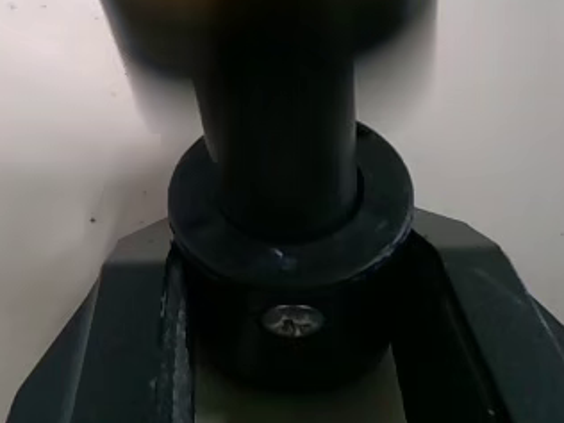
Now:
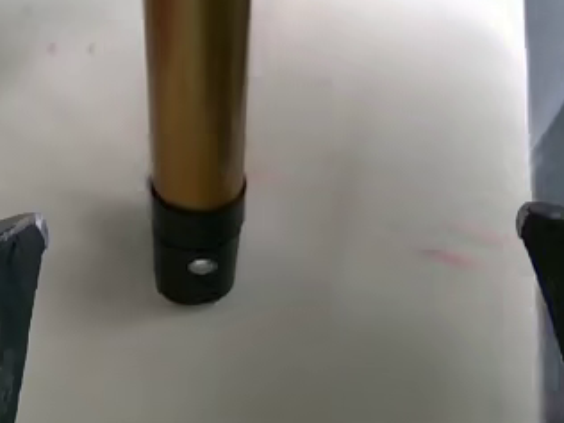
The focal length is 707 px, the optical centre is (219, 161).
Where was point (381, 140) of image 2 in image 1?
out of view
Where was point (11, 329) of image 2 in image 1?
on the gripper
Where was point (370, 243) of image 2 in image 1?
out of view
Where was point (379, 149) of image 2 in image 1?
out of view
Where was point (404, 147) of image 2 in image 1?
out of view
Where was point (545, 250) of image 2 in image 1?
on the gripper
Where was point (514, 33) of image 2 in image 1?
out of view
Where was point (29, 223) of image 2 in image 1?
on the gripper
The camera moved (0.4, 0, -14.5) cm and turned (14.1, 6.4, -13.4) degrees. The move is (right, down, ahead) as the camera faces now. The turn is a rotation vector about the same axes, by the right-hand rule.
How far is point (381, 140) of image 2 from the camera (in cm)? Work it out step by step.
Same point in image 1: out of view, so can't triangulate
Depth by eye ~ 33.7 cm
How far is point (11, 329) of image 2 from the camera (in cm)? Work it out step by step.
Same point in image 1: it moves with the camera, so can't triangulate
Depth by eye ~ 8.7 cm
